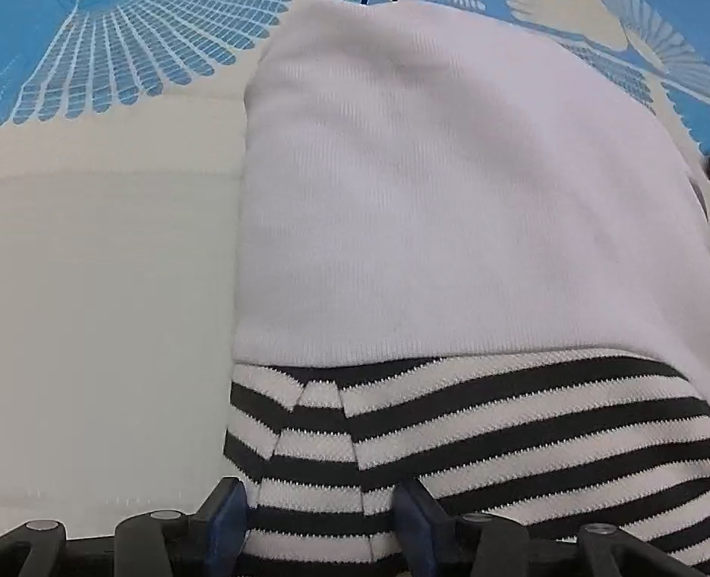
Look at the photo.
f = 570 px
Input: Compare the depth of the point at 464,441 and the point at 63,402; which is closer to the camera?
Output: the point at 464,441
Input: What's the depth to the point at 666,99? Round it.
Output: approx. 0.42 m
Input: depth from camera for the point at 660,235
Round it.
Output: approx. 0.21 m
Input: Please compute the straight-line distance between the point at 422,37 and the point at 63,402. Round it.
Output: approx. 0.20 m
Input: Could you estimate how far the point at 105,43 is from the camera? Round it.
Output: approx. 0.30 m
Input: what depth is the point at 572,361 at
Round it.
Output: approx. 0.16 m
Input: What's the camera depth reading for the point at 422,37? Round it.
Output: approx. 0.20 m
